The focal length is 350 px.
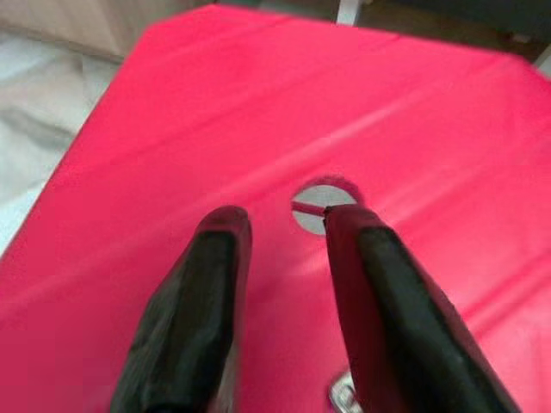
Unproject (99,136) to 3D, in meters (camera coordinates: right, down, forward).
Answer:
(-0.086, -0.034, 0.171)

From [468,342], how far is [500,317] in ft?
0.289

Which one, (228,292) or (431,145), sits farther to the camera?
(431,145)

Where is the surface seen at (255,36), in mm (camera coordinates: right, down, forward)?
(-11, -101, 209)

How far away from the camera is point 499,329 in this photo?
0.127 metres

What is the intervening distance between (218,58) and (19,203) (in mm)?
658

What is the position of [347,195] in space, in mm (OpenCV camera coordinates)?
(34, -4, 162)

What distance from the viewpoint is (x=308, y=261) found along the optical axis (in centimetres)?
13.8

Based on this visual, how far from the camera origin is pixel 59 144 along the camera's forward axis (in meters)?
0.735

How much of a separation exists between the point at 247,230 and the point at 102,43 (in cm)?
77.3

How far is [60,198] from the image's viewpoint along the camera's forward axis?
0.504 feet

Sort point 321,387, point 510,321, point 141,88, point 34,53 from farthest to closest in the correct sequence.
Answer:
point 34,53, point 141,88, point 510,321, point 321,387

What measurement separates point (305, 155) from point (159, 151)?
0.228 feet

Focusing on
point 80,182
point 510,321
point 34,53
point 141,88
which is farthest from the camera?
point 34,53

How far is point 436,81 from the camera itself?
0.191 meters

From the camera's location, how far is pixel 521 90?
191mm

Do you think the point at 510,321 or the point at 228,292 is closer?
the point at 228,292

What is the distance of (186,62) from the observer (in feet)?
0.650

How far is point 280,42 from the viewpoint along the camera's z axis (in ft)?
0.677

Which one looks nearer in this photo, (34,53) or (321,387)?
(321,387)

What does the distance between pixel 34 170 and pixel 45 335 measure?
714 mm

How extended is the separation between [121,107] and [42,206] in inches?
2.47

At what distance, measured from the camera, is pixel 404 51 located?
203mm
